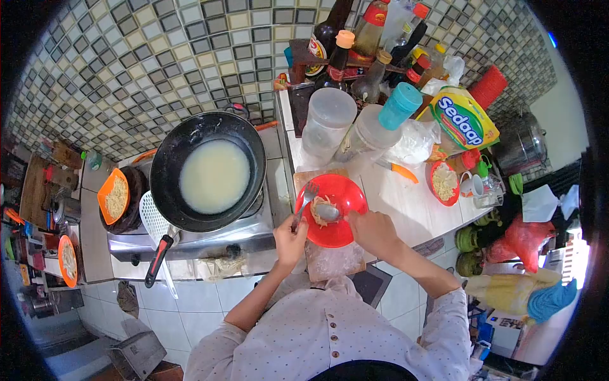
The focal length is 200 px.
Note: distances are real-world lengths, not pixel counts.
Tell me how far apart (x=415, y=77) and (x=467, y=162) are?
0.349m

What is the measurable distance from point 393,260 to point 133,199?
0.758 metres

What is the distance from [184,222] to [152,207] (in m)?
0.179

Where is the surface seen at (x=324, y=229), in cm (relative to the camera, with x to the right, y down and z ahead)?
(5.9, 7.0, 40.1)

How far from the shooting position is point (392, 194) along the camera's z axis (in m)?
0.517

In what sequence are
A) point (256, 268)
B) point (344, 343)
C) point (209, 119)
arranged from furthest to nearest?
point (256, 268) → point (209, 119) → point (344, 343)

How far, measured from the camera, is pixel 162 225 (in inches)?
19.58

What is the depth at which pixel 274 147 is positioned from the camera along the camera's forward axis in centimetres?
71.6

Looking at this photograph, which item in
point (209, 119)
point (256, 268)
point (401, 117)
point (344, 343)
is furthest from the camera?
point (256, 268)

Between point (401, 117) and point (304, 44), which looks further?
point (304, 44)

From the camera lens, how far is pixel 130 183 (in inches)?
19.90

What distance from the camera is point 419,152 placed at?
1.513ft

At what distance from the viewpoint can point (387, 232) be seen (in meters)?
0.314

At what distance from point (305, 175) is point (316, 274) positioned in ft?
0.733

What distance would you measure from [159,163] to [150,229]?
8.13 inches

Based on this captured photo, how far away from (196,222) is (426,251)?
1736mm

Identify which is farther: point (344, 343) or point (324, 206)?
point (324, 206)

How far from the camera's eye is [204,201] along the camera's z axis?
50.5 cm

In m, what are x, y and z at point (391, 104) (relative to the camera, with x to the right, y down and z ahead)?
(0.154, -0.149, 0.265)

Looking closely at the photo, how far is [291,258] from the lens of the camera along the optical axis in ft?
1.179

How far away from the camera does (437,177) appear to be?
50.4 centimetres

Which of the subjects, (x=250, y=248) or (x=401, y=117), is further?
(x=250, y=248)

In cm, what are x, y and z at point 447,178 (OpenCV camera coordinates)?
(50.2, -5.8, 50.7)
